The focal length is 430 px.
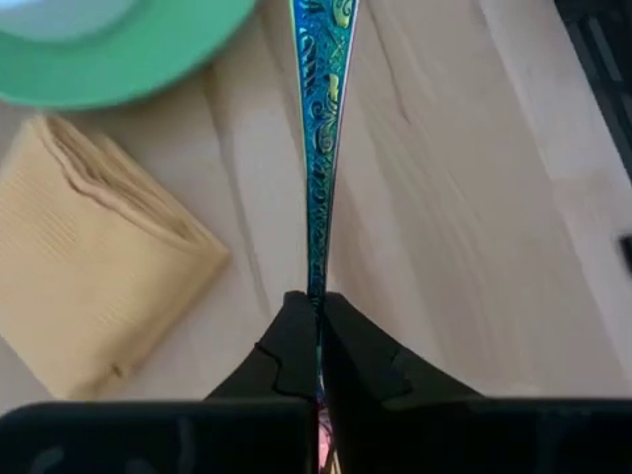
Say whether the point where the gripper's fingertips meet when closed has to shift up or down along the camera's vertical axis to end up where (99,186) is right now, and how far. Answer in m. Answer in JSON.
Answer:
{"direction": "up", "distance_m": 0.046}

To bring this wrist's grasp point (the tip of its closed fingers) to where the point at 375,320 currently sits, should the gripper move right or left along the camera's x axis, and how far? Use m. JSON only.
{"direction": "right", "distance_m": 0.034}

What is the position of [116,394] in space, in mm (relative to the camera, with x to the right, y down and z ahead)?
(-119, 94, 243)

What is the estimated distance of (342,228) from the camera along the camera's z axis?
26.2cm

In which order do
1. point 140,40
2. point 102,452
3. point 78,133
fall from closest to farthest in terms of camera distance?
point 102,452, point 78,133, point 140,40

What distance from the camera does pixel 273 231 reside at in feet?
0.86

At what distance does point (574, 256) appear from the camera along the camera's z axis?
0.852ft

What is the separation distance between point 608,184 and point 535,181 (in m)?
0.04

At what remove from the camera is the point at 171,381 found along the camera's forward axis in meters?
0.24

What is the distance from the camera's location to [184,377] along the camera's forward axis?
24.6 cm

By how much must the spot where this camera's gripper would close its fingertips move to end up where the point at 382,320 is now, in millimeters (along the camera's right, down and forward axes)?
(38, 29, 143)

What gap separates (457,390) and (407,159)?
220mm

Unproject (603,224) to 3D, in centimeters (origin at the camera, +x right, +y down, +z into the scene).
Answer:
(16.8, -0.7, 26.3)

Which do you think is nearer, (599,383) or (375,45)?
(599,383)

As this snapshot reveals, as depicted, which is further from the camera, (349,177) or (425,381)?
(349,177)

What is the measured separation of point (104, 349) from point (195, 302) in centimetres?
6.3

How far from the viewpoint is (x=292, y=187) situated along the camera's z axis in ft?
0.87

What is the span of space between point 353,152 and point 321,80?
184 millimetres

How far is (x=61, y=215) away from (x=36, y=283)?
1.53 inches

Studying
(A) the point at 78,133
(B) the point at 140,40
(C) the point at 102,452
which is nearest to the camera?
(C) the point at 102,452

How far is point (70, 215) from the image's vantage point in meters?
0.21

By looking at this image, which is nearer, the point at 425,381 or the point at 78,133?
the point at 425,381

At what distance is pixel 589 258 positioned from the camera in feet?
0.85

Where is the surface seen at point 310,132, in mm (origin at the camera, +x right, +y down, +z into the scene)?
(-1, -22, 91)

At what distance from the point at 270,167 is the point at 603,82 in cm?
21.2

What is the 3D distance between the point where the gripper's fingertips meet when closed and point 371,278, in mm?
150

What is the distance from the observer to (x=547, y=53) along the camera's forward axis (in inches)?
11.08
